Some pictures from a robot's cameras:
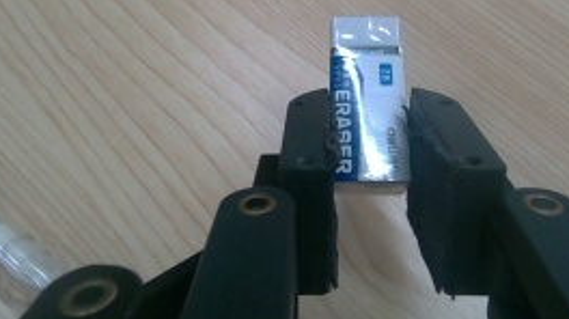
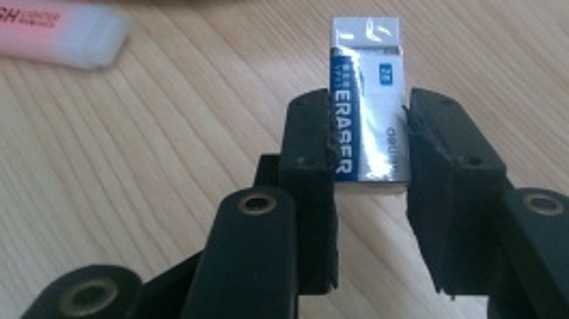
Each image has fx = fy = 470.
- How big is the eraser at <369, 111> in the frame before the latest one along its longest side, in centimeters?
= 3.4
